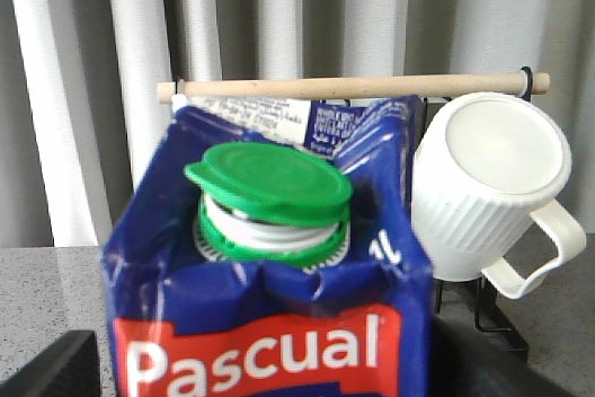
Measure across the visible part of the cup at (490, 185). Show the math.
Actual span ≈ 12.3 cm
Edge pixels: (474, 94), (511, 297)
Span in the image = √((511 - 474)² + (297 - 94)²) = 206 px
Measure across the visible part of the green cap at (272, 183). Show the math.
Actual span ≈ 3.0 cm
Edge pixels: (185, 169), (349, 196)
Span in the image = √((349 - 185)² + (196 - 169)²) = 166 px
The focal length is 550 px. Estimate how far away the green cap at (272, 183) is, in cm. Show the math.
Depth = focal length × actual span / span in the image = 550 × 3.0 / 166 = 9.9 cm
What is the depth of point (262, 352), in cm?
8.8
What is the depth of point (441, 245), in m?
0.323
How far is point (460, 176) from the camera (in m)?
0.283
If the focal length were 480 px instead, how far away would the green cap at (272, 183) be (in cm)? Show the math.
Depth = focal length × actual span / span in the image = 480 × 3.0 / 166 = 8.7 cm
